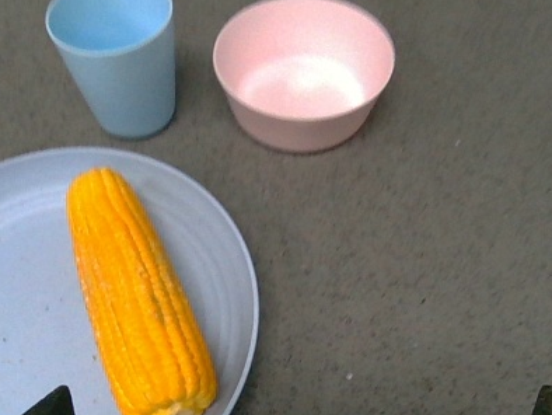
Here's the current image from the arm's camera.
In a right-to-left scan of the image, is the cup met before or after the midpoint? after
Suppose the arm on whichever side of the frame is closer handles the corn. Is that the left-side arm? yes
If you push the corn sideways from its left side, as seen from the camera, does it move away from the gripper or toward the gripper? toward the gripper
